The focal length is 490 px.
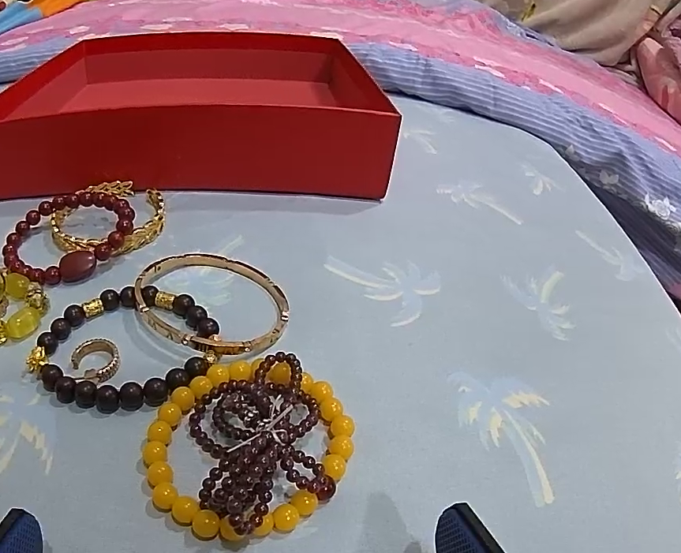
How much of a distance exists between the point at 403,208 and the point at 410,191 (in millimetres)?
24

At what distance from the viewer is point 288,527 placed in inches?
4.60

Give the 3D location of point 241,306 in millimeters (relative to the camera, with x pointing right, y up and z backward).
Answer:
(-38, -11, -186)

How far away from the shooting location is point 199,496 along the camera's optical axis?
11.6 cm

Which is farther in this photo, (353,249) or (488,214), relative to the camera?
(488,214)

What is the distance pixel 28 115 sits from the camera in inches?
11.41

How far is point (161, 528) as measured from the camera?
11.1 cm

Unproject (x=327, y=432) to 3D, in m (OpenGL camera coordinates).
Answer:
(-0.003, -0.048, -0.146)

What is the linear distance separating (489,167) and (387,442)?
25.3cm

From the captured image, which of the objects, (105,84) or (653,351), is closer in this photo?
(653,351)

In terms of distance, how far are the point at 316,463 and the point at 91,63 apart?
42.9cm

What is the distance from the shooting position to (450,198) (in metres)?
0.287

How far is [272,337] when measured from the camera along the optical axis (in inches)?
6.80

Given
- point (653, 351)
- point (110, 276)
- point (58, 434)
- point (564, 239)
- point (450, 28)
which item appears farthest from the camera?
point (450, 28)

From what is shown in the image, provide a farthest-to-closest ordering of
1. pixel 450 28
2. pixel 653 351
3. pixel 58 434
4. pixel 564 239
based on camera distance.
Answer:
pixel 450 28, pixel 564 239, pixel 653 351, pixel 58 434

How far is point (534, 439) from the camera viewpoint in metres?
0.159

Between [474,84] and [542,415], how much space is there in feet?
1.197

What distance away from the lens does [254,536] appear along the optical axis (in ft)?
0.377

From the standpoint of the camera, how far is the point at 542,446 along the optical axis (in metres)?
0.156

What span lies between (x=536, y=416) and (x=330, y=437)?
0.080 metres

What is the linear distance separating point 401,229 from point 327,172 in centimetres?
4.8

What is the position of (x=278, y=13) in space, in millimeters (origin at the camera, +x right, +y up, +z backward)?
(-67, 380, -624)

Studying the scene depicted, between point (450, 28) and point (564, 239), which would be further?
point (450, 28)
